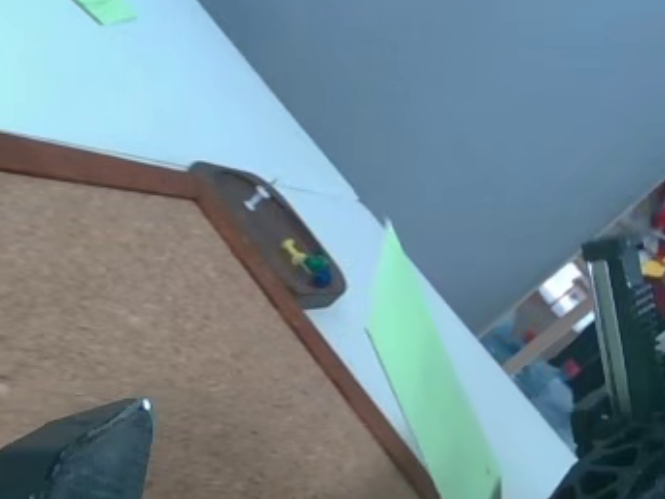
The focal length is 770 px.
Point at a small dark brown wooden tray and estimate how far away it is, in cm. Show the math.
Location: (265, 219)
Endpoints: (223, 167), (331, 301)
Apparent span = √((331 - 223)² + (301 - 167)²) = 172 px
Actual span ≈ 9.6 cm
Depth = focal length × actual span / apparent span = 770 × 9.6 / 172 = 43.0 cm
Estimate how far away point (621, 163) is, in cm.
80.2
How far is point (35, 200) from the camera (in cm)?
24.5
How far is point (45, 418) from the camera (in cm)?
18.4
